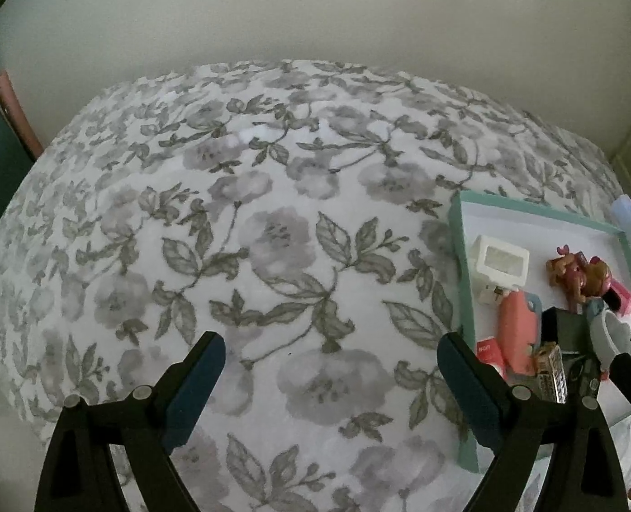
### Roughly how far is the tray near 460,265 from point 487,173 in the actual scene?
a) 26.5 inches b) 12.4 inches c) 5.8 inches
c

### Roughly how far is point 195,110 from point 145,348 in the actual scene?
a) 3.4 inches b) 6.8 inches c) 13.7 inches
c

### Roughly how far is point 381,176 from point 499,256 in the actual scene?
a) 5.5 inches b) 3.2 inches
a

### Roughly how far is point 153,362 from point 281,252 in the actual scene?
a) 20.0 inches b) 8.7 inches c) 5.8 inches d) 13.2 inches
c

### distance camera the tray near 460,265
a) 3.7 inches b) 8.1 inches
b

### Depth difference? point 381,176 vs. point 281,252.
a) 2.9 inches b) 1.4 inches
b

### Point 145,348 — depth?
a) 7.7 inches b) 15.1 inches
a

### Depth of point 153,362 from the viewer?
a) 12.9 inches b) 7.5 inches
b

